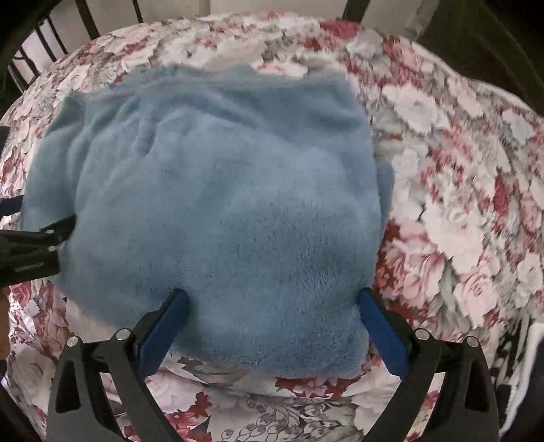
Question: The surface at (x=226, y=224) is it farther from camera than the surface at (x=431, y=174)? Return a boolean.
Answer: False

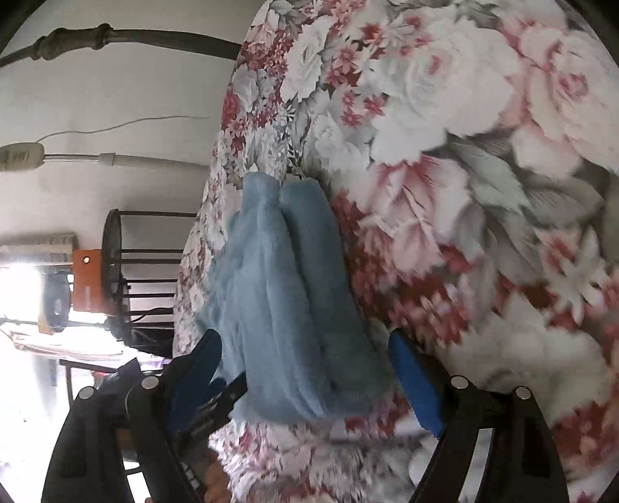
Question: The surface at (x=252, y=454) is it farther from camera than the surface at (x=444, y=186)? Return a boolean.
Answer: True

